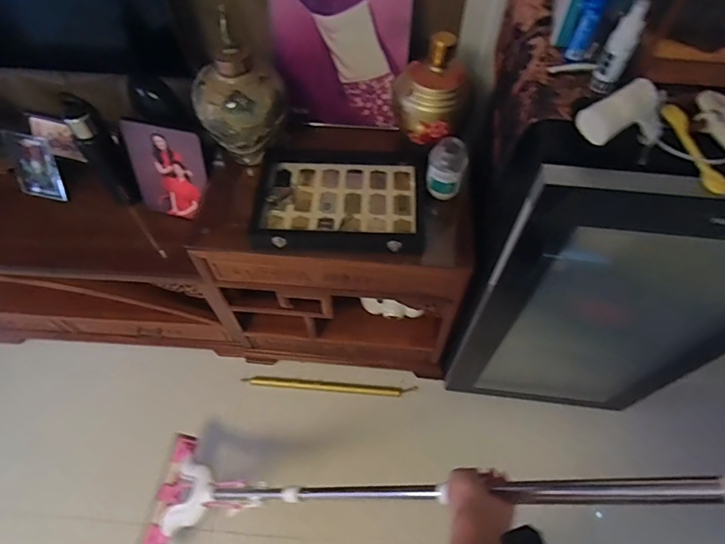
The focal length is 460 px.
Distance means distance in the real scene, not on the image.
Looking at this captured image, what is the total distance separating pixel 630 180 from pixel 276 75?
68.7 centimetres

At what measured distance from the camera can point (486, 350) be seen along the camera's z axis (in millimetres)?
1186

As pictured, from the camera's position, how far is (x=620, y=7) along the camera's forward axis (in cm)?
60.3

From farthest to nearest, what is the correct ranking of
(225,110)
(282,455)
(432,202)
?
1. (282,455)
2. (432,202)
3. (225,110)

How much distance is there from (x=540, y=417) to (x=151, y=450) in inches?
41.66

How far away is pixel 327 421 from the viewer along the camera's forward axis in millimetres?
1324

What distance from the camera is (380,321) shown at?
4.007ft

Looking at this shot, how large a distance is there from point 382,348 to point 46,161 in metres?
0.97

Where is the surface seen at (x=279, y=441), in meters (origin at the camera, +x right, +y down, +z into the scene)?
(-0.232, 0.474, 1.294)

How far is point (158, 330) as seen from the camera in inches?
52.08

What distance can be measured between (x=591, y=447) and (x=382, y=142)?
3.136 feet

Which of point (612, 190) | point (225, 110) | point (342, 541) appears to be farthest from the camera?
point (342, 541)

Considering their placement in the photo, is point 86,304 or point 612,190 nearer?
point 612,190

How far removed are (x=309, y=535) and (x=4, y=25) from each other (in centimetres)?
160.2

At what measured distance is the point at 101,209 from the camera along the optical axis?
1.15 meters

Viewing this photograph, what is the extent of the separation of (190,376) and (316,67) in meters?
0.91

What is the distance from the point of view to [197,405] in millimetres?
1309

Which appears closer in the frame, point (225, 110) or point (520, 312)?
point (225, 110)

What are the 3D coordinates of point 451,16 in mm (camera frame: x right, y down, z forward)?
(195, -562, 1018)

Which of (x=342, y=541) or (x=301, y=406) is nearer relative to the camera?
(x=342, y=541)

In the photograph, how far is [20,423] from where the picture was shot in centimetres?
128.2

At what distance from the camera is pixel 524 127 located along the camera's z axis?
2.157 ft

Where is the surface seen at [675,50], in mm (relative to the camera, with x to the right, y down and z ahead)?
(437, -309, 647)
